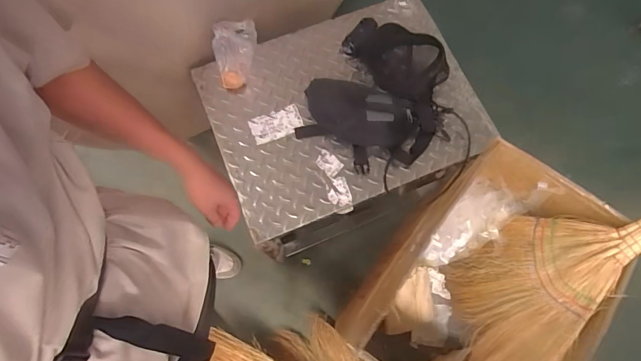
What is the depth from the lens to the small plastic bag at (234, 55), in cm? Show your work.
Edges: (231, 21), (236, 90)
True size across the view ≈ 16.8 cm
Size in the image = √((236 - 231)² + (90 - 21)²) = 69 px
Focal length ≈ 390 px
Distance = focal length · true size / size in the image = 390 · 16.8 / 69 = 95.0 cm
